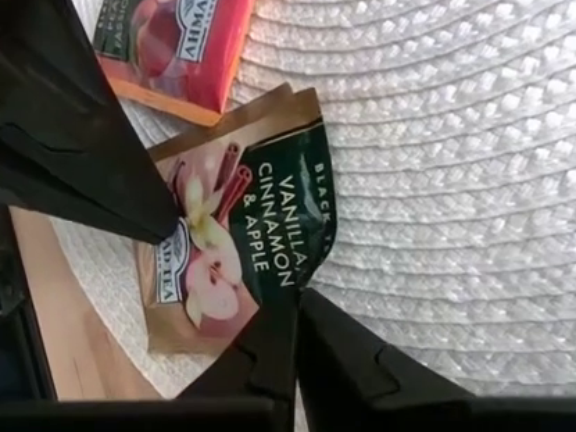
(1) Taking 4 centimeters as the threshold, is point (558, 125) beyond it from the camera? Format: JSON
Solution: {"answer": true}
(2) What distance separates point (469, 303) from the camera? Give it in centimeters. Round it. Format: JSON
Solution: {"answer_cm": 9}
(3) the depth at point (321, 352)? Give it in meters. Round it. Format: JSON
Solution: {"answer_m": 0.08}
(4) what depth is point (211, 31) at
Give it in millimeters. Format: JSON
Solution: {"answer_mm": 126}
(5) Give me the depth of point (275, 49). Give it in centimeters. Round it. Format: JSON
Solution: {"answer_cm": 12}
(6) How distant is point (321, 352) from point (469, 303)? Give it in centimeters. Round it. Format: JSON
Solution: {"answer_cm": 3}
